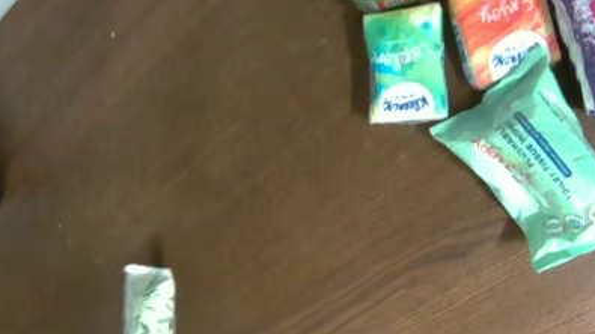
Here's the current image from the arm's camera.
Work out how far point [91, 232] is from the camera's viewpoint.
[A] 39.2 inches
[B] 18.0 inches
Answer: [B]
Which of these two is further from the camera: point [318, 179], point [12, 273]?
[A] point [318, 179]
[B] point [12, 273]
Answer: [B]
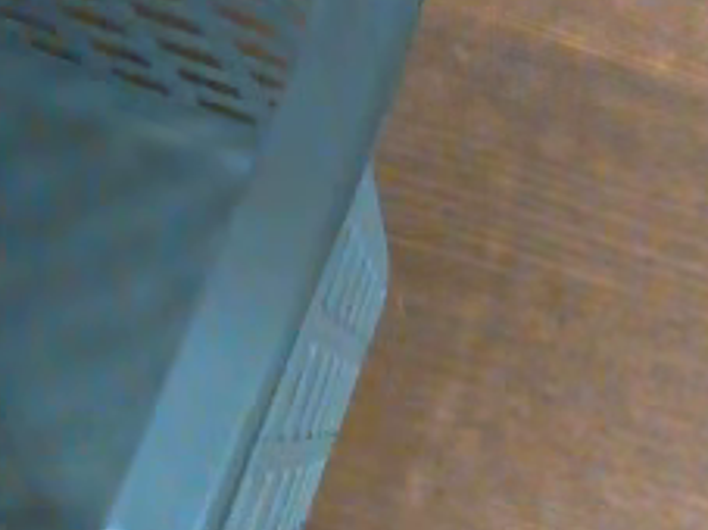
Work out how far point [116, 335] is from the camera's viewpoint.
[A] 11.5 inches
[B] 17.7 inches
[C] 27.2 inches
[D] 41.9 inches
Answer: [B]
